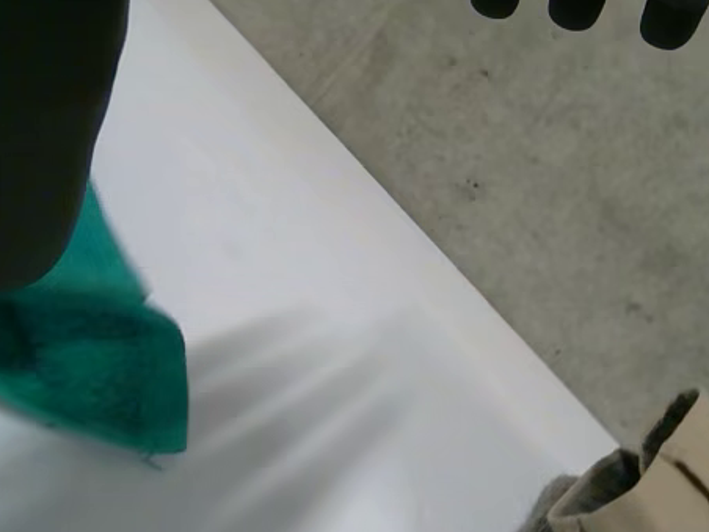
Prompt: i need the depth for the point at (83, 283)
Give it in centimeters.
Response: Roughly 26.2 cm.

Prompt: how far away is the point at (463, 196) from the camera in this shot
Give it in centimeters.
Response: Roughly 66.4 cm.

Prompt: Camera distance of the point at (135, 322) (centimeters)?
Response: Roughly 26.1 cm.

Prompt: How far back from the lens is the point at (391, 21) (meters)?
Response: Roughly 0.673 m.

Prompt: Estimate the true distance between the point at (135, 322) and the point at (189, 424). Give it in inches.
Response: Roughly 1.9 in.

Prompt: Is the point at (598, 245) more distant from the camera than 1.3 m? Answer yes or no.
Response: No.

